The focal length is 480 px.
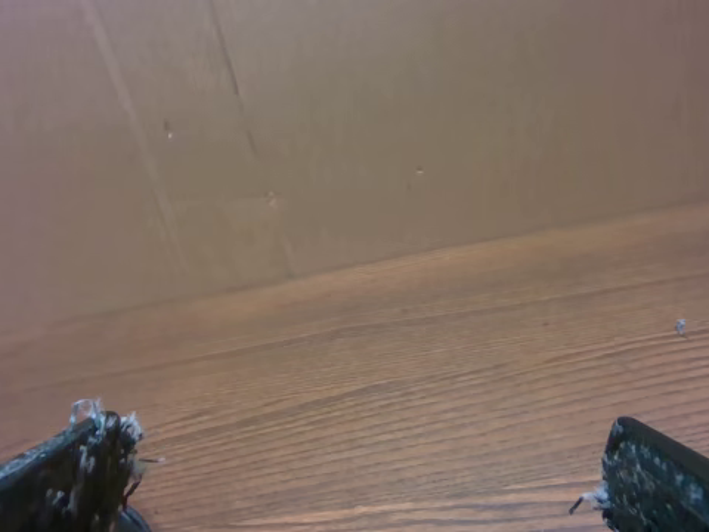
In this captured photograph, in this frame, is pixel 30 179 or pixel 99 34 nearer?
pixel 99 34

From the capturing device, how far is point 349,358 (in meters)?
0.459

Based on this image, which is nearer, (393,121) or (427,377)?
(427,377)

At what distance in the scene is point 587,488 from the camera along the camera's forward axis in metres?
0.277

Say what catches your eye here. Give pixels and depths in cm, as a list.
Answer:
- brown cardboard wall (347, 133): 58.4 cm

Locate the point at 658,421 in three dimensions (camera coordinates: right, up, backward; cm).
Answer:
(20.0, -10.3, -30.5)

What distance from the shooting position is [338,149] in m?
0.592

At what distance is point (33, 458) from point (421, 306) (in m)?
0.456

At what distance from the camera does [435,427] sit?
35.1cm

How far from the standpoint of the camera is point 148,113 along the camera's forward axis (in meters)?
0.590

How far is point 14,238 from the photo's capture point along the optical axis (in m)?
0.671

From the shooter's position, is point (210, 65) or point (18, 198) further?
point (18, 198)

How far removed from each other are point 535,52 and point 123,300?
632 millimetres

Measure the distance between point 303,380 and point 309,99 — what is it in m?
0.328

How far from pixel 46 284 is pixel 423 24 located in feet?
2.023

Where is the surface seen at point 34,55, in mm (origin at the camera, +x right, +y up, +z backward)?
(-375, 248, -573)

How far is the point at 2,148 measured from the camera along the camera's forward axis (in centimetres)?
62.0

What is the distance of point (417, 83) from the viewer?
0.554m
